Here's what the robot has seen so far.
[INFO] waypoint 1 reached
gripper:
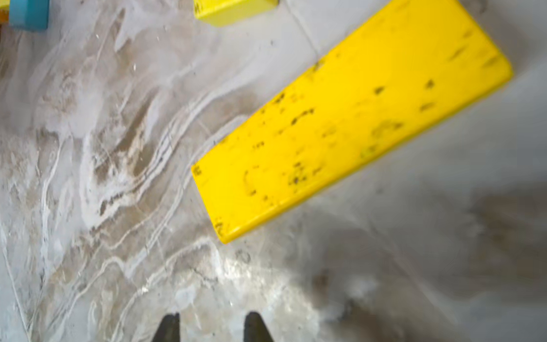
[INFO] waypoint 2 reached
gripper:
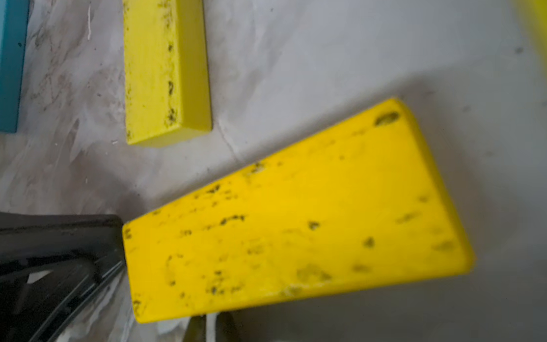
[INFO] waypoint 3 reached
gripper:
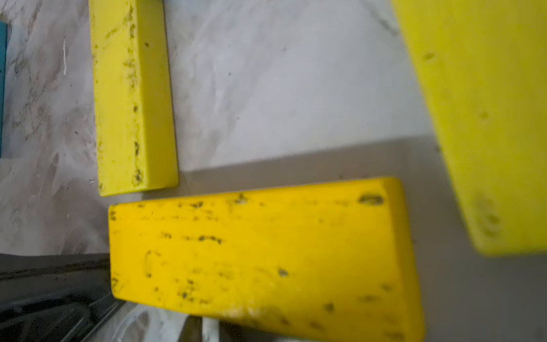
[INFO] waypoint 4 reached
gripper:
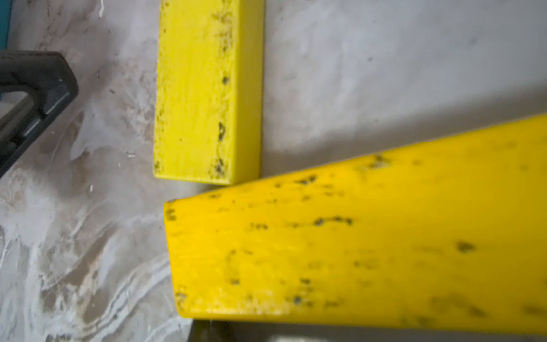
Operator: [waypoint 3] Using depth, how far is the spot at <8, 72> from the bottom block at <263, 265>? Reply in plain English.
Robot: Looks like 22.9 centimetres.
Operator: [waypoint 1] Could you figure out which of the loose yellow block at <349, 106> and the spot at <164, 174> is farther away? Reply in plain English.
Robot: The spot at <164, 174> is further.
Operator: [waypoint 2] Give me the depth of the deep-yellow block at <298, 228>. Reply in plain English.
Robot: I'd say 7.4 centimetres.
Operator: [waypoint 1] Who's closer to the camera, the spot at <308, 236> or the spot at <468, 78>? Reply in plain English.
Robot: The spot at <468, 78> sits closer.
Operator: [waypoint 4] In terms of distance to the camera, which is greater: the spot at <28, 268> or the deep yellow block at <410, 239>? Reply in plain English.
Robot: I think the spot at <28, 268>.
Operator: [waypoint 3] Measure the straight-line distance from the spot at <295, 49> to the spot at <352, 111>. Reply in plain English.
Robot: ~2.2 centimetres
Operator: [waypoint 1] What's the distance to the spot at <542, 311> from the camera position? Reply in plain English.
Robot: The spot at <542, 311> sits about 9.1 centimetres away.
